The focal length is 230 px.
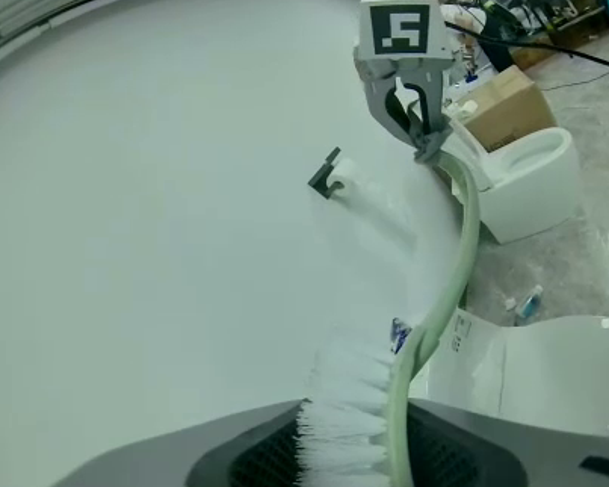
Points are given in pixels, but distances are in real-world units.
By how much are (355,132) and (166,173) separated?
35.08 inches

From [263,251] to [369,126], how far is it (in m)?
0.99

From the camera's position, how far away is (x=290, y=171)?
2.847 feet

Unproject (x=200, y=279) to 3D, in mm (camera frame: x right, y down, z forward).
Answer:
(-284, 88, 607)

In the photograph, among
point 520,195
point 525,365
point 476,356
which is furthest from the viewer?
point 520,195

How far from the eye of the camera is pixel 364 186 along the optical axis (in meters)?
0.83

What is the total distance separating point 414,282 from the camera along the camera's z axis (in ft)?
3.10

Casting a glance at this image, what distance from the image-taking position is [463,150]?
91.5 cm

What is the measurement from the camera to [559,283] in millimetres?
675

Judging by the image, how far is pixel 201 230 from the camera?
658mm

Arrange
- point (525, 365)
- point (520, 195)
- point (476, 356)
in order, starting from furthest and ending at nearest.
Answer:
point (520, 195) > point (476, 356) > point (525, 365)

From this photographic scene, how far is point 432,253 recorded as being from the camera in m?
1.08

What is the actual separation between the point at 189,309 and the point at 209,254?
0.517 feet

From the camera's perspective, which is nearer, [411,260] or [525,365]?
[525,365]

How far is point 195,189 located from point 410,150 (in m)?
1.26

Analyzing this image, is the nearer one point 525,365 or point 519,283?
point 525,365

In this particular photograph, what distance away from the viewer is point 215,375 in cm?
52.1

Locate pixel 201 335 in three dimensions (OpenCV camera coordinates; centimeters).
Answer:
(-27.3, 22.4, 55.1)

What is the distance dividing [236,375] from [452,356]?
595 mm

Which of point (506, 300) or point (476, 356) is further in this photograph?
point (506, 300)

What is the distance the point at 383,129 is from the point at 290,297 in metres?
1.16

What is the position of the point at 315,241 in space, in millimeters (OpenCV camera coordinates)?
(36, -9, 799)

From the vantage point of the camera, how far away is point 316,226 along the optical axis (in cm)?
82.4
